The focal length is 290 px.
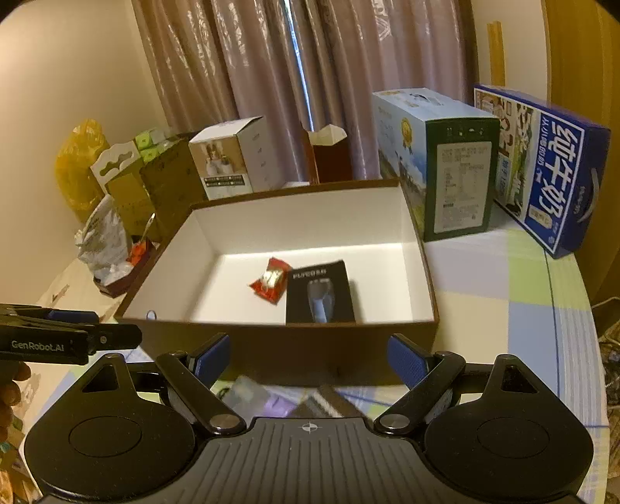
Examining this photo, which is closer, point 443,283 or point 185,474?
point 185,474

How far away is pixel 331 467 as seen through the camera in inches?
1.74

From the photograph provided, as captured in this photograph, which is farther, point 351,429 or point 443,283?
point 443,283

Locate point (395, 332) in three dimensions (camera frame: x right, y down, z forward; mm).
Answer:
(68, 50, 218)

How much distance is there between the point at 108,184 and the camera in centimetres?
102.8

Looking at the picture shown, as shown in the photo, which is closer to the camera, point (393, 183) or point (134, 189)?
point (393, 183)

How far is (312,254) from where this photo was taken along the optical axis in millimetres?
474

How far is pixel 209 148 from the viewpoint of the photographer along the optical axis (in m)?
0.541

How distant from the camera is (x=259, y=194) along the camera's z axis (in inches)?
16.83

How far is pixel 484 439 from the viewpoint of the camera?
0.045m

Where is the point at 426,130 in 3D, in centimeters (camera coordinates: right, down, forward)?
(15.1, -17.8, 32.3)

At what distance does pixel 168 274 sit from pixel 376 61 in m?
1.224

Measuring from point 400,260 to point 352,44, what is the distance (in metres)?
1.148

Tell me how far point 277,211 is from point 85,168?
4.344ft

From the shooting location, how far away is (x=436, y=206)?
1.315 feet

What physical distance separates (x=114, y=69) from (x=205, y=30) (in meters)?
0.691

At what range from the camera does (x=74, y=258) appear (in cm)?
130.6
